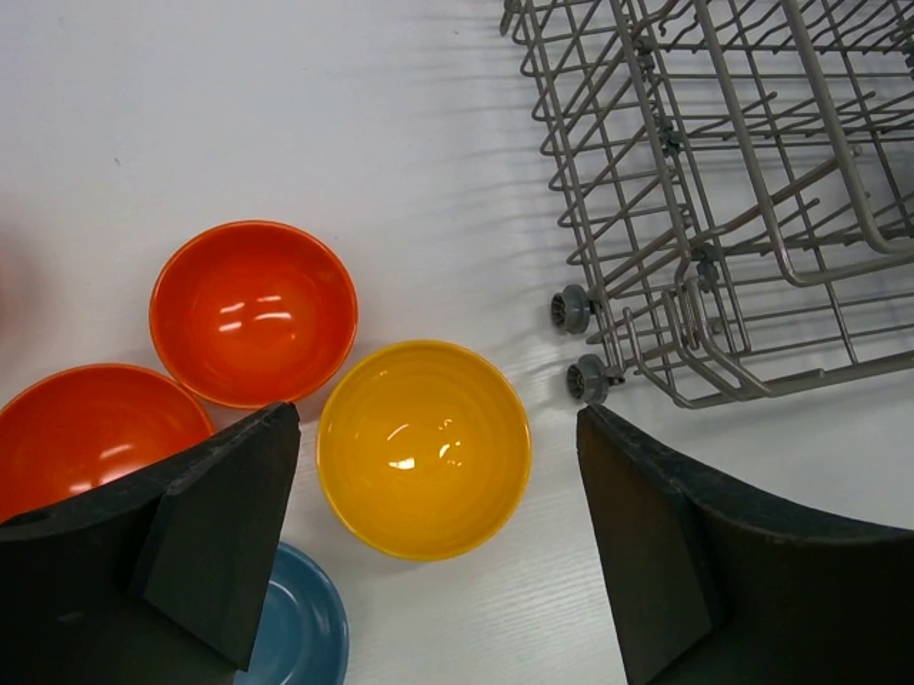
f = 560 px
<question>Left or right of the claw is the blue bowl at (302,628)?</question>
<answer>left</answer>
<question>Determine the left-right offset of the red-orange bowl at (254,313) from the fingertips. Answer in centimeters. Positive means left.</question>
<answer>+11.8</answer>
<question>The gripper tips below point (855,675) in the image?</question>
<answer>no</answer>
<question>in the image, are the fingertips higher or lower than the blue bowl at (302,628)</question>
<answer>higher</answer>
